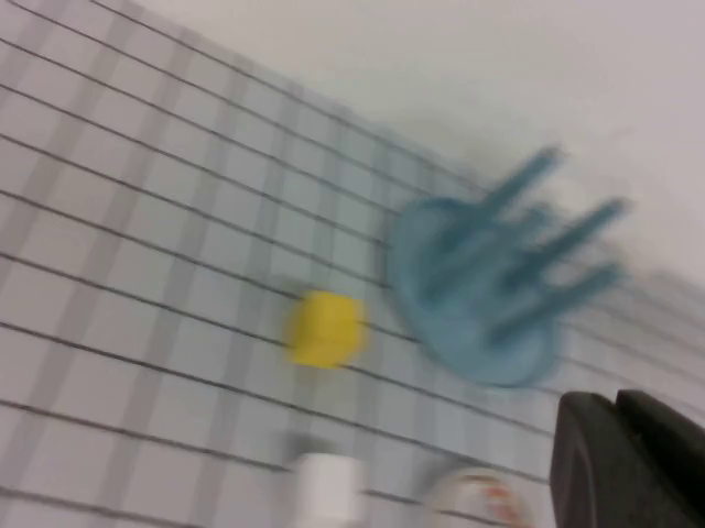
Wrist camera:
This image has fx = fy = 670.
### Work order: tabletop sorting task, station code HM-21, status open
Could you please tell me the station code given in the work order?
The station code is HM-21.

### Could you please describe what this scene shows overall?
The view looks down at a pale surface with a pattern of dark lines and grey stripes. Several blurry objects rest on it, including some brightly coloured ones, and part of a dark gripper shows at the edge. A plain light area fills the top of the view.

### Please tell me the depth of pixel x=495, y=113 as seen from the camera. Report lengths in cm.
69.0

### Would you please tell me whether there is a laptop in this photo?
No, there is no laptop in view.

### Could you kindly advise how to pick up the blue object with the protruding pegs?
Grip one peg firmly and lift gently.

